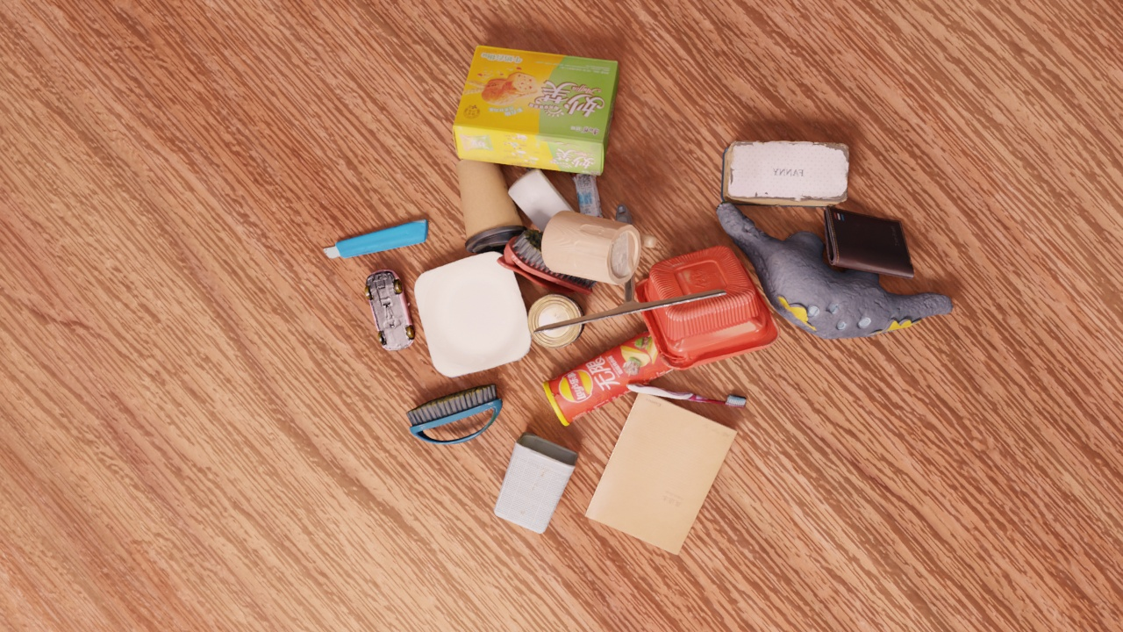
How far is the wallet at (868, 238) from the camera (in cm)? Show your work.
Opposite edges: (824, 208), (913, 275)
Real span across the view ≈ 15.5 cm
Apparent span = sqrt((913 - 824)^2 + (275 - 208)^2) = 111 px
Focal length ≈ 810 px
Distance from the camera = focal length * real span / apparent span = 810 * 15.5 / 111 = 113.1 cm
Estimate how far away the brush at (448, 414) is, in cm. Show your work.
Opposite edges: (410, 433), (502, 404)
Real span across the view ≈ 14.0 cm
Apparent span = sqrt((502 - 410)^2 + (433 - 404)^2) = 96 px
Distance from the camera = focal length * real span / apparent span = 810 * 14.0 / 96 = 118.1 cm
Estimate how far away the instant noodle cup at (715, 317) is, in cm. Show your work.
Opposite edges: (647, 329), (763, 296)
Real span across the view ≈ 16.2 cm
Apparent span = sqrt((763 - 647)^2 + (329 - 296)^2) = 121 px
Distance from the camera = focal length * real span / apparent span = 810 * 16.2 / 121 = 108.4 cm
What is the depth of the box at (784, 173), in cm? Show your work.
Opposite edges: (722, 170), (849, 173)
Real span across the view ≈ 17.9 cm
Apparent span = sqrt((849 - 722)^2 + (173 - 170)^2) = 127 px
Distance from the camera = focal length * real span / apparent span = 810 * 17.9 / 127 = 114.2 cm
